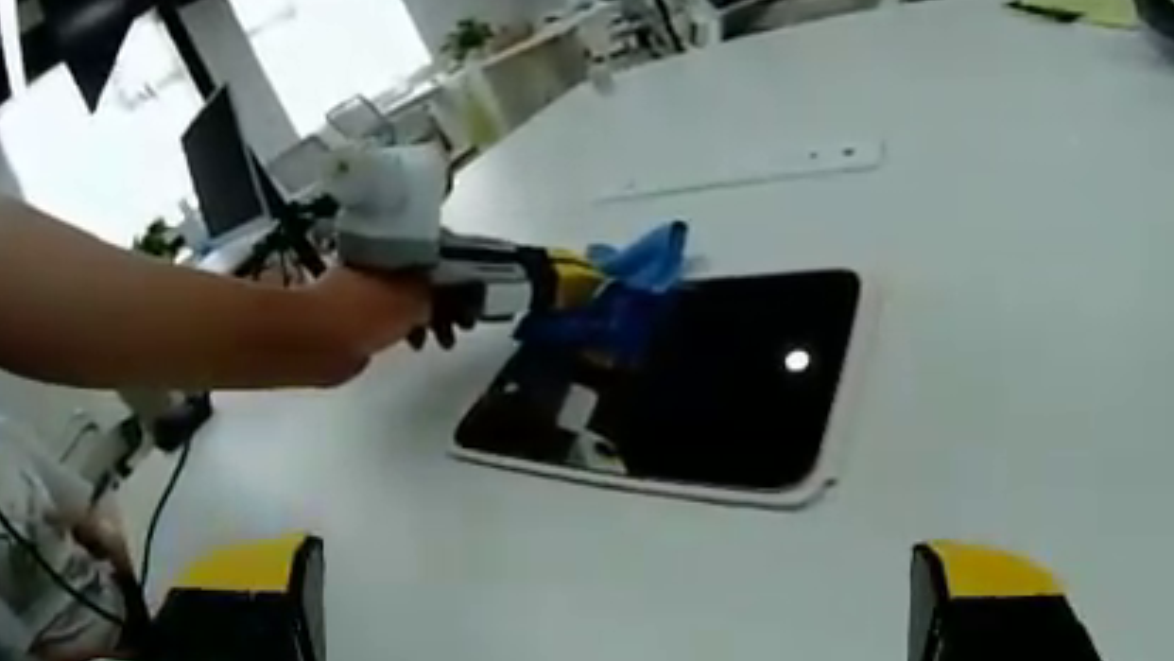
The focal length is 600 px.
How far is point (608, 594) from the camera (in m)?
0.224
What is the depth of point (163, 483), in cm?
50.3
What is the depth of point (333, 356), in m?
0.317
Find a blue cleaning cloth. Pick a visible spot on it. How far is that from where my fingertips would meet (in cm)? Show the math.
Where the fingertips would meet: at (644, 524), depth ≈ 12.8 cm
Blue cleaning cloth: at (613, 324), depth ≈ 37.3 cm
Forward = object depth - fingertip depth = 37.3 - 12.8 = 24.5 cm
Right of the fingertips ≈ 0.1 cm
Down from the fingertips ≈ -2.8 cm
Distance = sqrt(forward^2 + right^2 + down^2) = sqrt(24.5^2 + 0.1^2 + (-2.8)^2) = 24.7 cm
